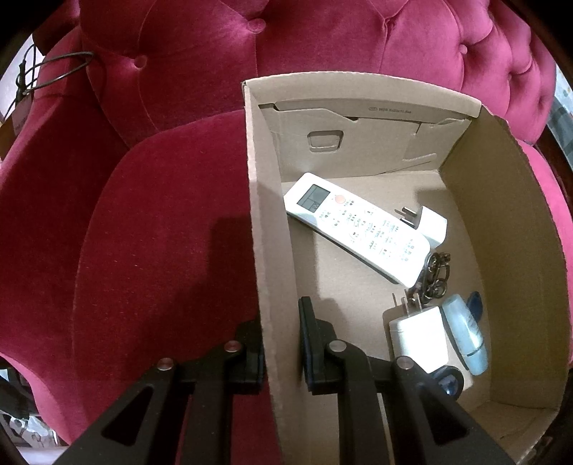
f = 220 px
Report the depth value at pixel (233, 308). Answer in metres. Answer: 0.170m
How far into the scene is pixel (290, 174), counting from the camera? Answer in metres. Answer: 0.200m
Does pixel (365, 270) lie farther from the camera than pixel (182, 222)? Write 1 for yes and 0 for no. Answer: 0
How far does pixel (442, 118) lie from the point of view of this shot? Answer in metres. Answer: 0.131m
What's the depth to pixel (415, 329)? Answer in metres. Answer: 0.131m
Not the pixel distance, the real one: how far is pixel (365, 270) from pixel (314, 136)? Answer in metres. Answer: 0.119m
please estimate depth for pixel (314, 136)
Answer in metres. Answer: 0.160m
